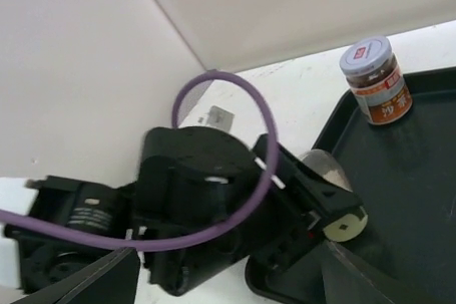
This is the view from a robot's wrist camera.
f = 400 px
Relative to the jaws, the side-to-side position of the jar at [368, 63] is 15.1cm right.
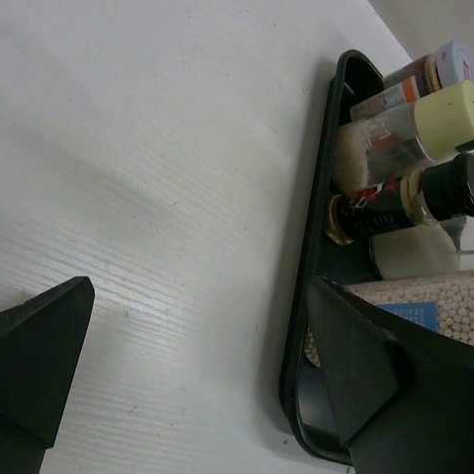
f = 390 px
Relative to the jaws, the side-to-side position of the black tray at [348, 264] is 11.9cm right.
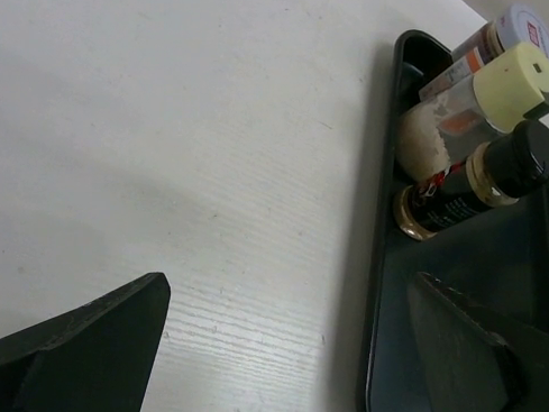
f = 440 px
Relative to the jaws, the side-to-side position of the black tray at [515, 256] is 19.6cm right.
